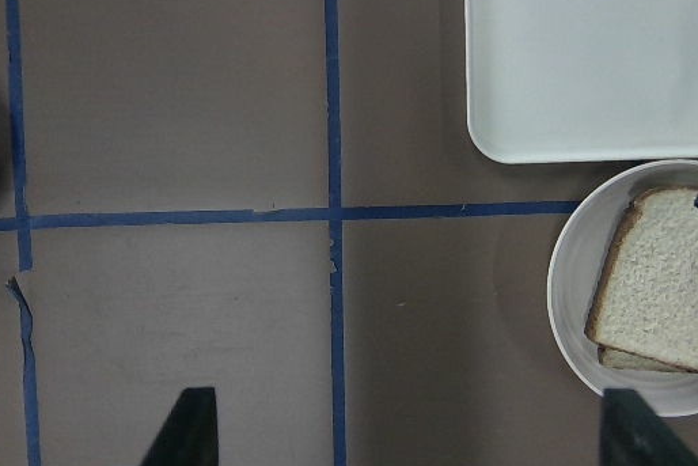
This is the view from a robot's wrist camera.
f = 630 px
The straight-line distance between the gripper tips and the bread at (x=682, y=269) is 0.39 metres.
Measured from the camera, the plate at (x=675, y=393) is 0.50 metres away.
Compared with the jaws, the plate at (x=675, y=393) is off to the right.
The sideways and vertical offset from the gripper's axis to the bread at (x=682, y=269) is 0.23 metres right and 0.05 metres down.
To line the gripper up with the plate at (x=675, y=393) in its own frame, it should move 0.24 metres right and 0.15 metres down.
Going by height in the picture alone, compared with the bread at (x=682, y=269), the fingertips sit lower.
